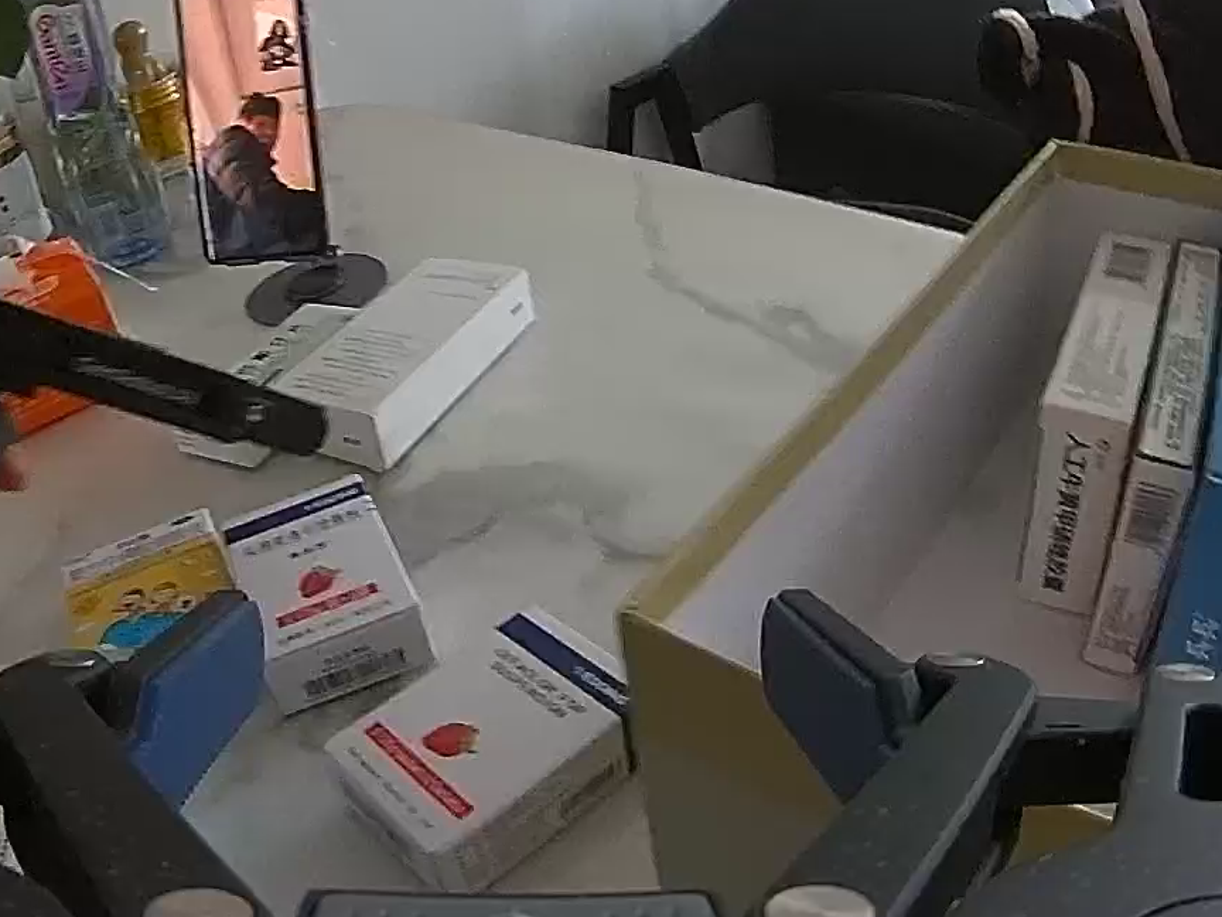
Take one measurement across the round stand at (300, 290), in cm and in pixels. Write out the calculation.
True size: about 8.9 cm
Edges: (245, 303), (386, 271)
Apparent size = sqrt((386 - 245)^2 + (303 - 271)^2) = 145 px
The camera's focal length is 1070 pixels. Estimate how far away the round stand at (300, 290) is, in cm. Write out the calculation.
Distance from the camera = focal length * true size / apparent size = 1070 * 8.9 / 145 = 65.7 cm
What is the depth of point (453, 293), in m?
0.53
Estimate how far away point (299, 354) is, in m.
0.52
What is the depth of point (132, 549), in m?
0.41
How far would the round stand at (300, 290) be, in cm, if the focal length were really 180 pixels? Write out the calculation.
Distance from the camera = focal length * true size / apparent size = 180 * 8.9 / 145 = 11.0 cm
